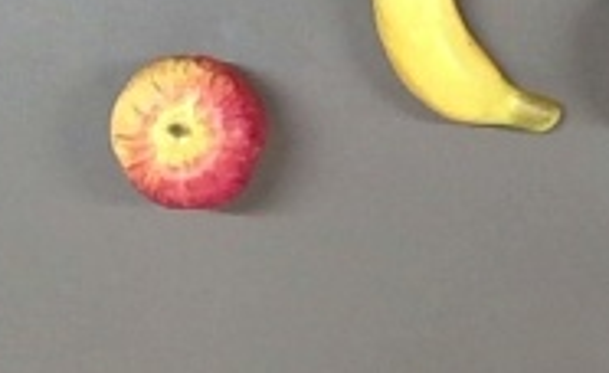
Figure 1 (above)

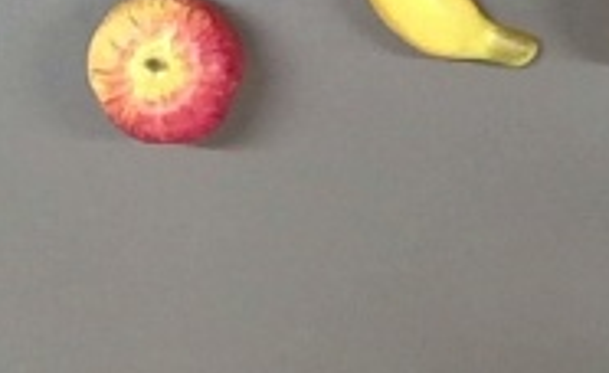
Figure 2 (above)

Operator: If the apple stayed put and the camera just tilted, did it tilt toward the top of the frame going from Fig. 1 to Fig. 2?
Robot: No.
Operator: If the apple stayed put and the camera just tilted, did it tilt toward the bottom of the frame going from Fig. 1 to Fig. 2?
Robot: Yes.
